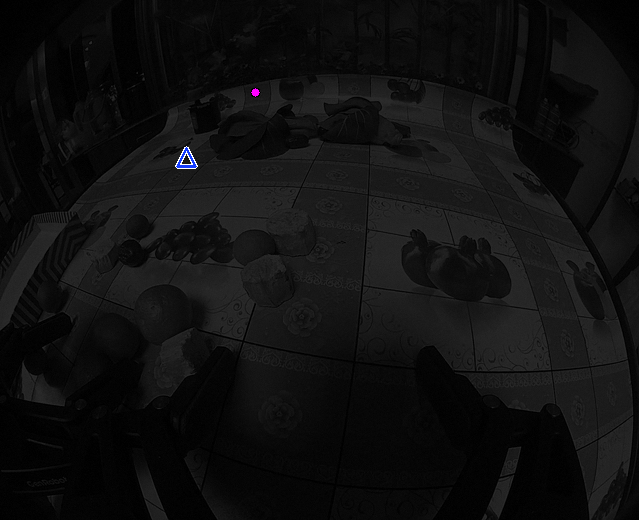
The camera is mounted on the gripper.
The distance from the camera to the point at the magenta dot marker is 37.3 cm.
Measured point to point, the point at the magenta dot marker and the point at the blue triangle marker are 23.4 cm apart.
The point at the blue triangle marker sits 28.0 cm from the camera.
